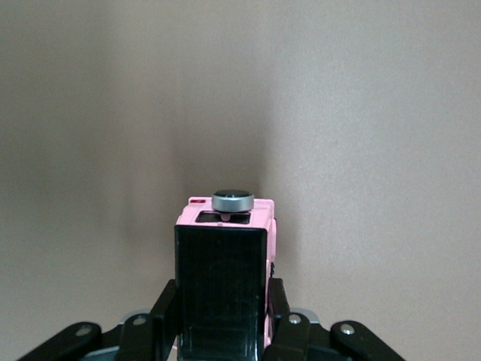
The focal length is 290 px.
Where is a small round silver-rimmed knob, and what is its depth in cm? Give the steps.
Position in the image: (229, 201)
Opposite edges: (212, 201), (253, 201)
Size in the image = 253 - 212 = 41 px
Physical size ≈ 2.0 cm
Distance from the camera = focal length · physical size / size in the image = 290 · 2.0 / 41 = 14.1 cm
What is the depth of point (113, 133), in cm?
20.3
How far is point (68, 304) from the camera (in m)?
0.221
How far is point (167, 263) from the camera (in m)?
0.211
